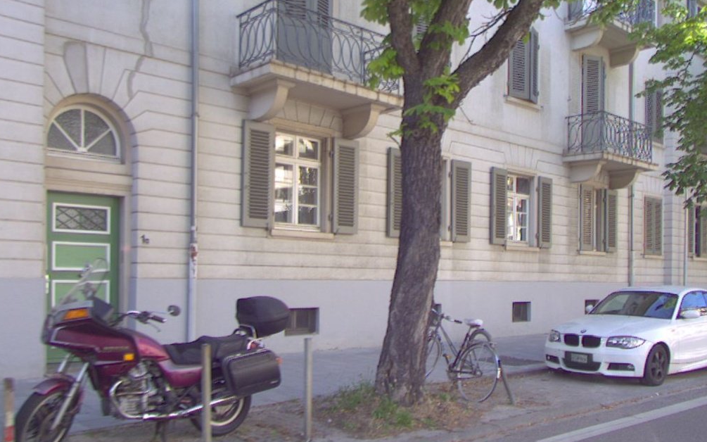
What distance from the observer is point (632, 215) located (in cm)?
2021

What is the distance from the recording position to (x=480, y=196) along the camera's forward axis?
1547 cm

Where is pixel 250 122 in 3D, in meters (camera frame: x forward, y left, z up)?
(11.39, 1.66, 1.52)

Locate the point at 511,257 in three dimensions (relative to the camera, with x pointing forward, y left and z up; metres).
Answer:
(16.16, -3.65, -0.83)

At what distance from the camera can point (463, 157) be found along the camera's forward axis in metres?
15.2

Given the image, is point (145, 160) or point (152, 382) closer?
point (152, 382)

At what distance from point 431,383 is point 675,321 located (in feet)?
13.1

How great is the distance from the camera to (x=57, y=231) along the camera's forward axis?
9.65 meters

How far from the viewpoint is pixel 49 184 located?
9.43 m

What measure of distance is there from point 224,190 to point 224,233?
2.17 ft

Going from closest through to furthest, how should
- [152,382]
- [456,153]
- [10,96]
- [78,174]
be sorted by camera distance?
1. [152,382]
2. [10,96]
3. [78,174]
4. [456,153]

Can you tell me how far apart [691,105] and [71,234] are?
37.2 ft

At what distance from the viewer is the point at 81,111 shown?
10010mm

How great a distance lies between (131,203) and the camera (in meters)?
10.2

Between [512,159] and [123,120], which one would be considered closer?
[123,120]

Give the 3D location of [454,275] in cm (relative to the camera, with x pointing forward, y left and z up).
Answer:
(1478, -215, -112)

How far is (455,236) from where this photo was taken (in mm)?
14764

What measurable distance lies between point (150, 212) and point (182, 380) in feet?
16.1

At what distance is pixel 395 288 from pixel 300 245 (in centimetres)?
467

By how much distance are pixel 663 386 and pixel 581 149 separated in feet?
29.2

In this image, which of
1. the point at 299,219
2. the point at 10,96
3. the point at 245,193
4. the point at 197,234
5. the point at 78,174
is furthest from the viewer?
the point at 299,219

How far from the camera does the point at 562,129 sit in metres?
17.9

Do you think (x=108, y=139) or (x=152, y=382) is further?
(x=108, y=139)
